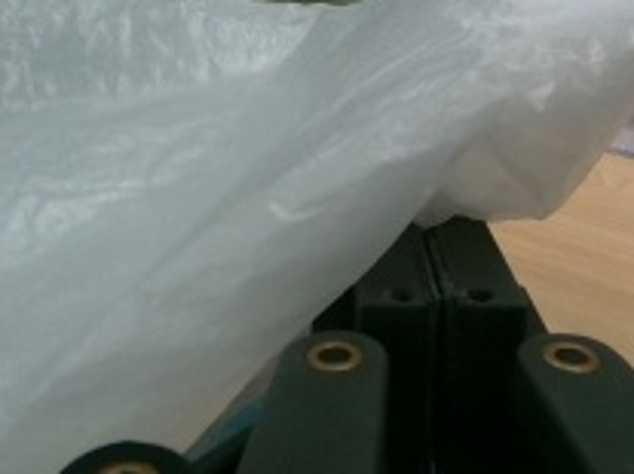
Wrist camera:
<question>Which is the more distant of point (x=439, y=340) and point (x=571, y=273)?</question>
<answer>Point (x=571, y=273).</answer>
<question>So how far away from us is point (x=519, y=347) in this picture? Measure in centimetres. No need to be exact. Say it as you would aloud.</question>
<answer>Seven centimetres.</answer>
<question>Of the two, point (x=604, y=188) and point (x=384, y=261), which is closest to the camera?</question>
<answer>Point (x=384, y=261).</answer>
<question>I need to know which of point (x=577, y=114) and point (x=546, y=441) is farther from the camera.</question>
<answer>Point (x=577, y=114).</answer>
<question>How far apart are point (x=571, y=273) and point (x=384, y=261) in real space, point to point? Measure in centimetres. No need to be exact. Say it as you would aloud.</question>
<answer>Thirty-four centimetres.</answer>
